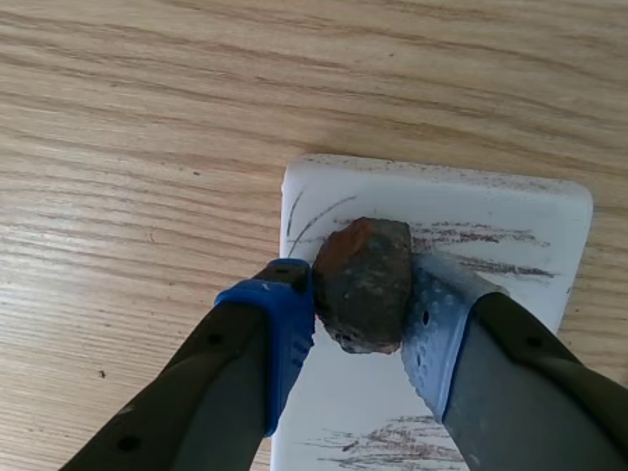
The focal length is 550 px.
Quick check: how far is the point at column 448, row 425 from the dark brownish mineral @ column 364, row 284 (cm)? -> Close to 3.7cm.
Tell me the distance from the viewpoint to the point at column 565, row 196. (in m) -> Looks like 0.108m.
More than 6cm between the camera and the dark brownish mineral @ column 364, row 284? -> yes
